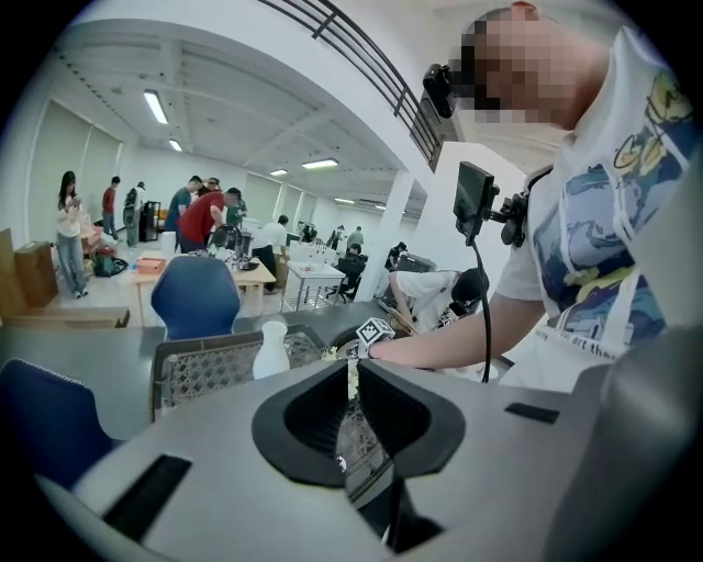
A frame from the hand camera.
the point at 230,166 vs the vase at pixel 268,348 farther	point at 230,166
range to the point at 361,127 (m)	1.6
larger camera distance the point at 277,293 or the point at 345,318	point at 277,293
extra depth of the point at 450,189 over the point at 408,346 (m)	2.3
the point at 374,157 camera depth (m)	2.7
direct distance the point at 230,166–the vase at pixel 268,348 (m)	6.8
